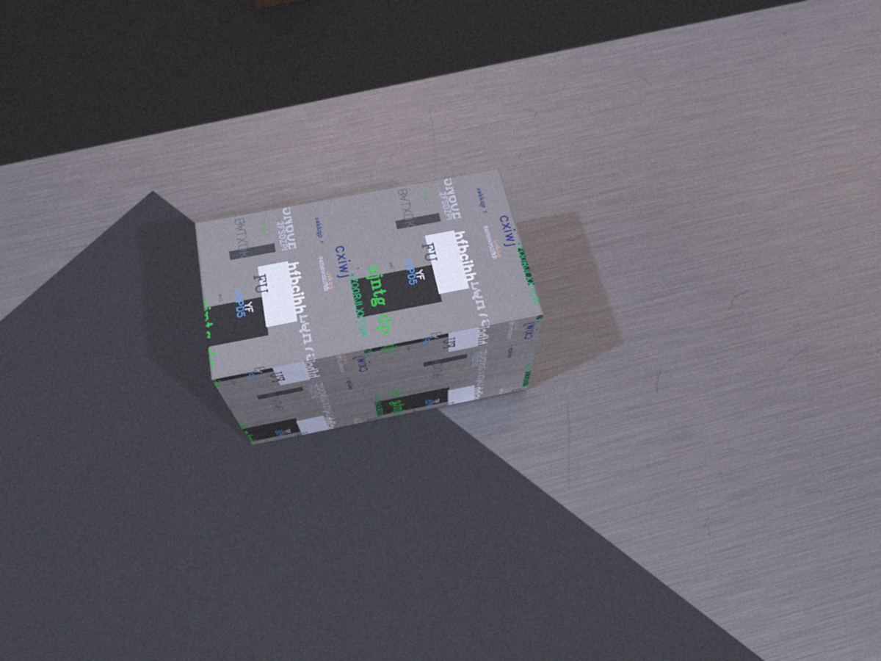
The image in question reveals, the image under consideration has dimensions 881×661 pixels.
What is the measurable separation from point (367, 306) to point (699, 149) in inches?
8.69

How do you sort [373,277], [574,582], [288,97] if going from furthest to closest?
[288,97]
[574,582]
[373,277]

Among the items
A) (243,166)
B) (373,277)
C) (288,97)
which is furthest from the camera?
(288,97)

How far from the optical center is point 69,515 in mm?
365

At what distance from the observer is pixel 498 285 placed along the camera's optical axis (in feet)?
1.075

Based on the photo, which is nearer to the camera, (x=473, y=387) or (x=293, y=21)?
(x=473, y=387)

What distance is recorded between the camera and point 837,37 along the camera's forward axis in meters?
0.482

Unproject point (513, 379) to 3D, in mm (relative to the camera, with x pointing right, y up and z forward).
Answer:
(32, -21, 374)

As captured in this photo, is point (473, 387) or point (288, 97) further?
point (288, 97)

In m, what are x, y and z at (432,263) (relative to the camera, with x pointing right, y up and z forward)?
(-0.003, 0.026, 0.332)

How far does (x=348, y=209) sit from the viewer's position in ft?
1.126

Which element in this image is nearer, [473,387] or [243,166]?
[473,387]

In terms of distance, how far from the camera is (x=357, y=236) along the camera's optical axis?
33.8cm

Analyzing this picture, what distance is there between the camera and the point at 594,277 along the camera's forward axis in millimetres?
415

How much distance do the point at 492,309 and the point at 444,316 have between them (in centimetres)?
1.8

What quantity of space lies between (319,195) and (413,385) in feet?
0.430

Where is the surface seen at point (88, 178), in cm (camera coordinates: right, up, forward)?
(-18.0, 7.8, 44.3)

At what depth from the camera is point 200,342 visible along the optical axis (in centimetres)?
40.0

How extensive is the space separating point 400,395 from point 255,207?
137mm

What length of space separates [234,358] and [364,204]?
0.080 m

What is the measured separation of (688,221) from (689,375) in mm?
83

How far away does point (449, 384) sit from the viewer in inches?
14.33

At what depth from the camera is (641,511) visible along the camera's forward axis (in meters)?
0.365
